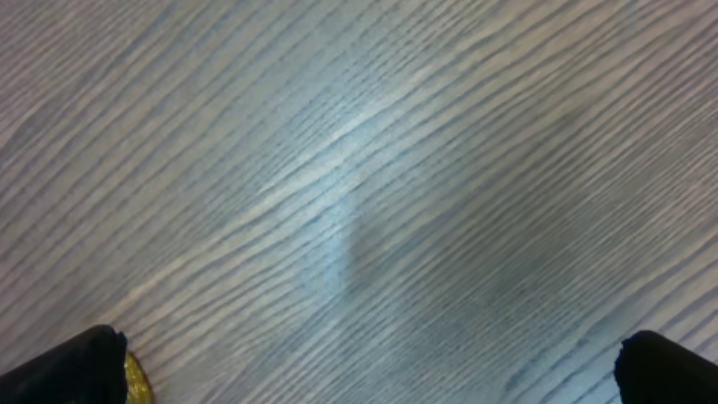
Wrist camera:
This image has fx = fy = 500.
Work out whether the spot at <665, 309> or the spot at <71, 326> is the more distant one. spot at <71, 326>
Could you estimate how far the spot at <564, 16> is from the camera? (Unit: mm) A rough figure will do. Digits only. 260
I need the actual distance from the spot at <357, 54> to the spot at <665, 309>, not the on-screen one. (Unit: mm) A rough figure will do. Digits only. 217
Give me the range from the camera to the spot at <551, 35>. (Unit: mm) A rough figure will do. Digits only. 261
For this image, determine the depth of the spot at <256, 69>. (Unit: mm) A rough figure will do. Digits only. 280
